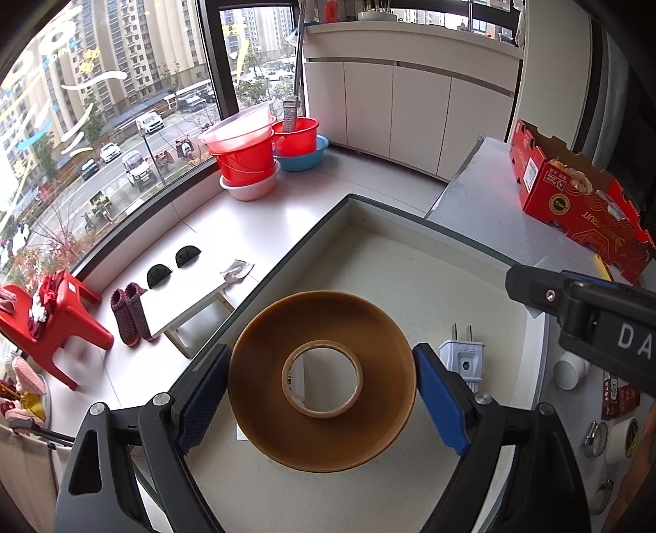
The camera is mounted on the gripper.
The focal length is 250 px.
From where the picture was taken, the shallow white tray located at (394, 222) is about 22.0 cm away.
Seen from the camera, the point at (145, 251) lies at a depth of 108.0 cm.
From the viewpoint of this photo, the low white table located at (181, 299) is 64.3 cm away.
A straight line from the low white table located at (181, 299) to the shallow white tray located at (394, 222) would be 64.3 cm long.
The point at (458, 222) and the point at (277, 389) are 25.4 cm apart.
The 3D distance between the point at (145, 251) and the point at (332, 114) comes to 131.0 cm.
